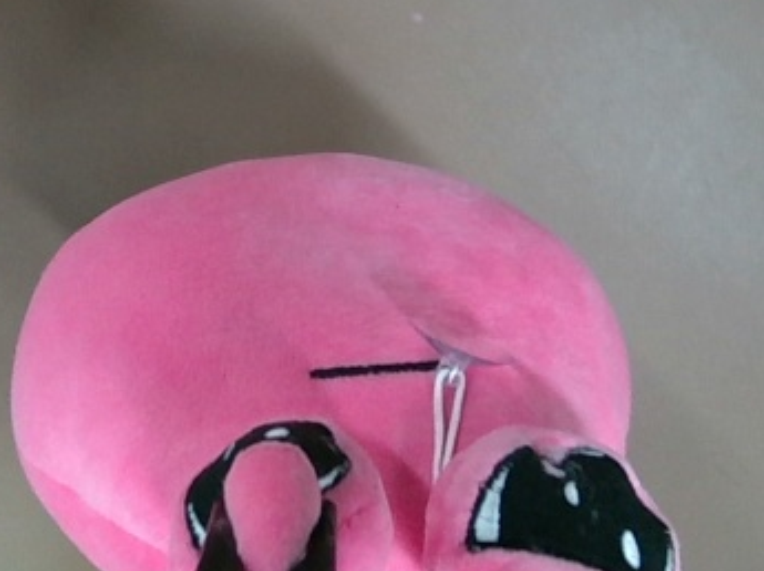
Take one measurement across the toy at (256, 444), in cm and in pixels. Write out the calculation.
Physical size ≈ 17.0 cm
Endpoints: (24, 464), (626, 413)
Size in pixels = √((626 − 24)² + (464 − 413)²) = 604 px
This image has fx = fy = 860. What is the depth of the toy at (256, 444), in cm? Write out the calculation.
Distance from the camera = focal length × physical size / size in pixels = 860 × 17.0 / 604 = 24.2 cm
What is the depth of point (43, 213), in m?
0.535
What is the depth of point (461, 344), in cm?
22.8
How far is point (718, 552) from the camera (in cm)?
53.8
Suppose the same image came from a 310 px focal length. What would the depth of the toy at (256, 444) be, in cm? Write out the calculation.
Distance from the camera = focal length × physical size / size in pixels = 310 × 17.0 / 604 = 8.7 cm
